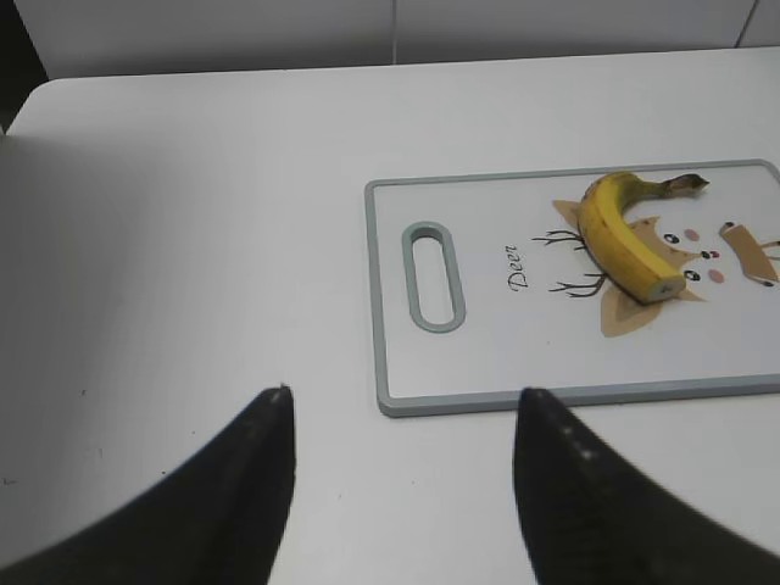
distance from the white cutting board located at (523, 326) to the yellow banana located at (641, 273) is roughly 9.1 cm
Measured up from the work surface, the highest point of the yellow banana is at 3.8 cm.
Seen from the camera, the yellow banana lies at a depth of 42.6 cm.
